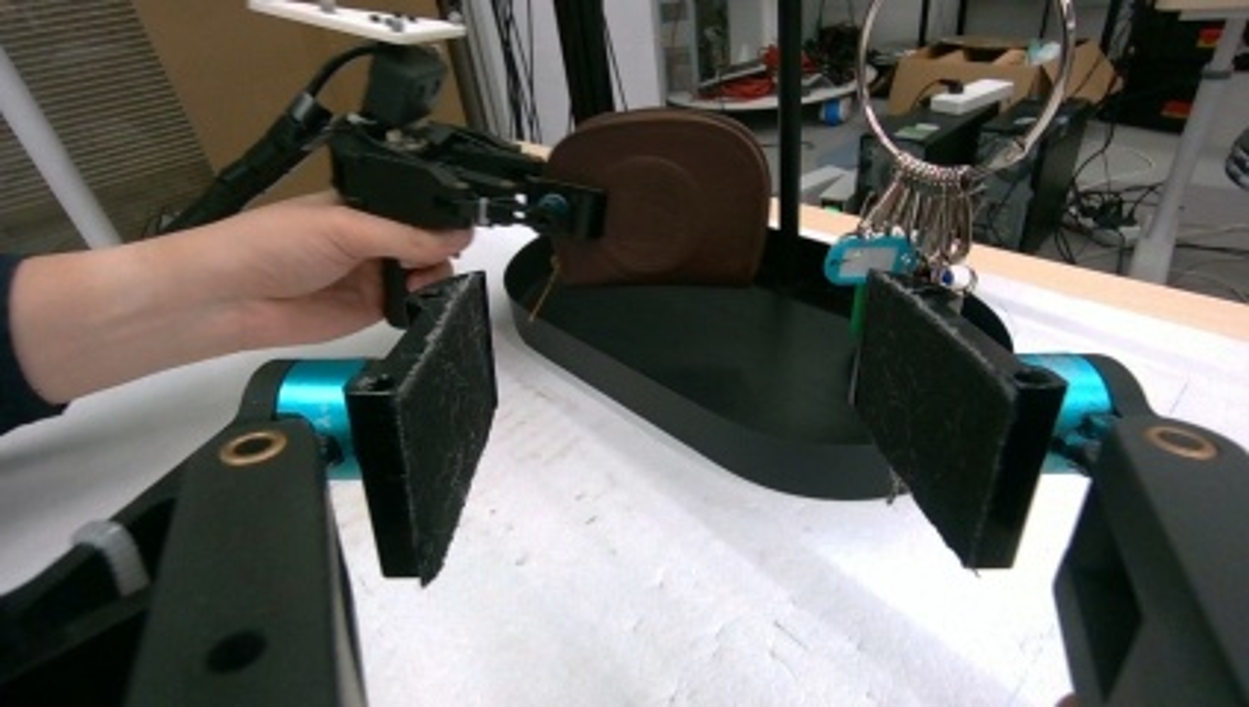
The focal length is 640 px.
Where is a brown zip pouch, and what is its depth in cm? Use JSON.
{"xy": [673, 163], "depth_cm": 28.9}
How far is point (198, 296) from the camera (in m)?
0.298
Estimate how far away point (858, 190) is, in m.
1.598
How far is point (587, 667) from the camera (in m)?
0.211
